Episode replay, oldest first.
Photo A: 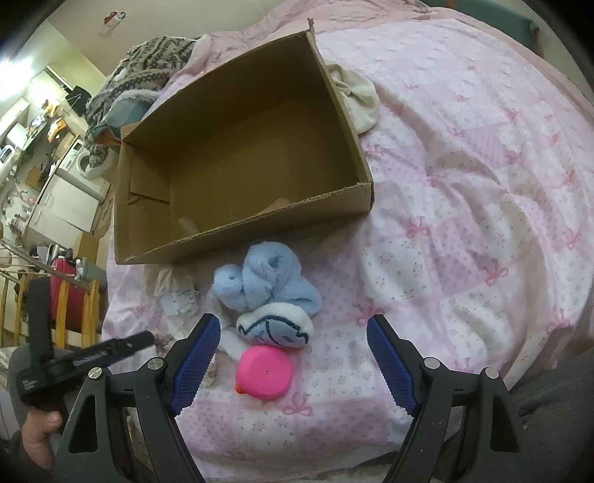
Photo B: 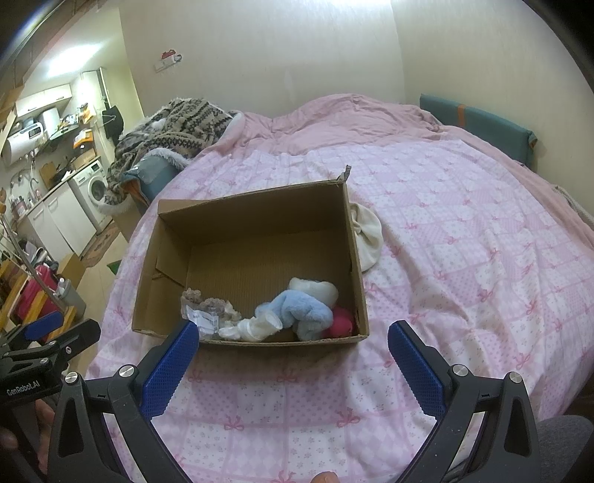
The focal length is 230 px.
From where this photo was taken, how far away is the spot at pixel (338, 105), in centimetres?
123

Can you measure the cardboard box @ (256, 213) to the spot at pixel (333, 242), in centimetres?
12

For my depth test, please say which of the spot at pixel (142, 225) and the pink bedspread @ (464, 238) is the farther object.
spot at pixel (142, 225)

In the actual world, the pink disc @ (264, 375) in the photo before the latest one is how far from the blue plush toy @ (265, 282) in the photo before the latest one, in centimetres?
7

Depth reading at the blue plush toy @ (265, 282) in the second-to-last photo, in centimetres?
17

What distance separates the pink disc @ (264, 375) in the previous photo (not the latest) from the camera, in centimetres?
16

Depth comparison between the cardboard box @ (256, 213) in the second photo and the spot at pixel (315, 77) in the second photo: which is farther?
spot at pixel (315, 77) in the second photo

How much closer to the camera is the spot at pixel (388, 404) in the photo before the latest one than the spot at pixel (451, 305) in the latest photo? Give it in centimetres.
14

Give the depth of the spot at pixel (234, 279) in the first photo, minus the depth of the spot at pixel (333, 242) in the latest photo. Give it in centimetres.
-17

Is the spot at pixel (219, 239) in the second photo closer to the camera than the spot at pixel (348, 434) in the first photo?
No.

